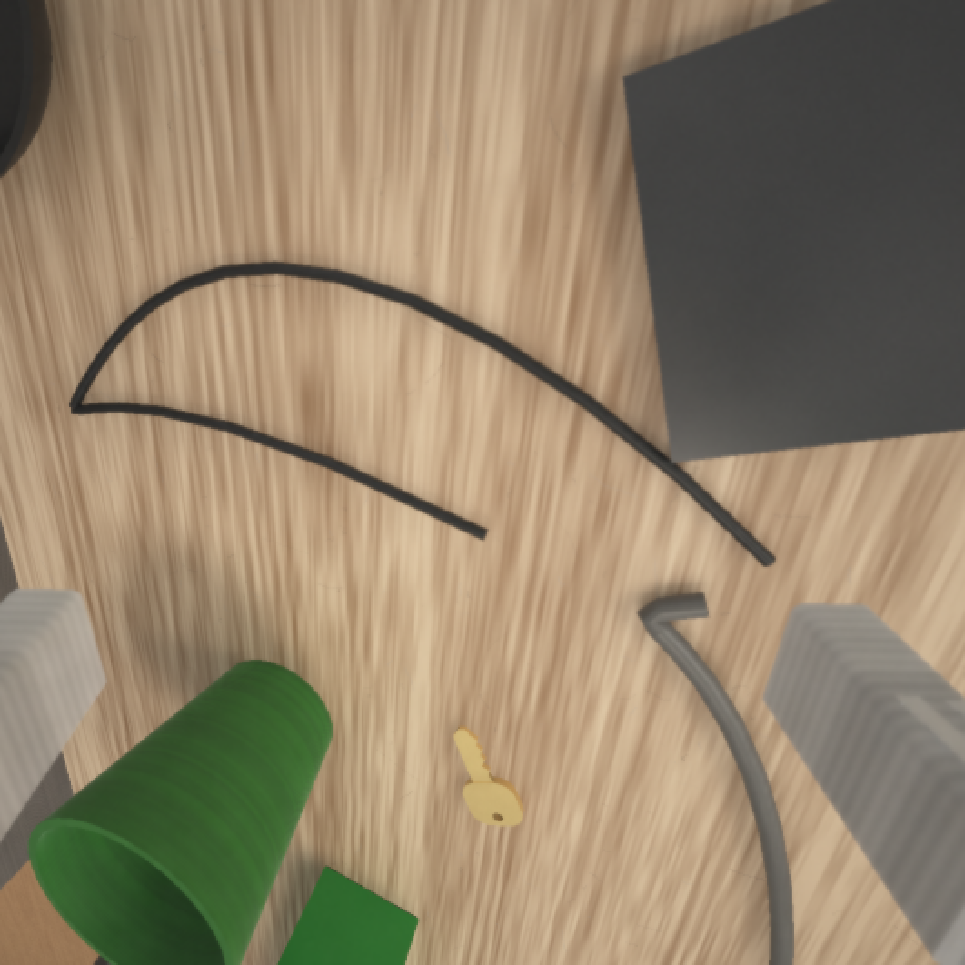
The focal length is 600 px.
Question: Determine if the end effector, advanced 20 cm along its pointing direction, would still be short of the key at pixel (x=484, y=787).
Answer: No

Question: gap between jaw tips and the cup at pixel (x=188, y=822)?
Answer: Roughly 12.6 cm

Question: if the hand moves 10 cm straight ahead, does it still fall short of the tile at pixel (x=855, y=220)
Answer: No

Question: How big is the gap between the gripper tips and the spot at pixel (x=22, y=146)?
Answer: Roughly 17.5 cm

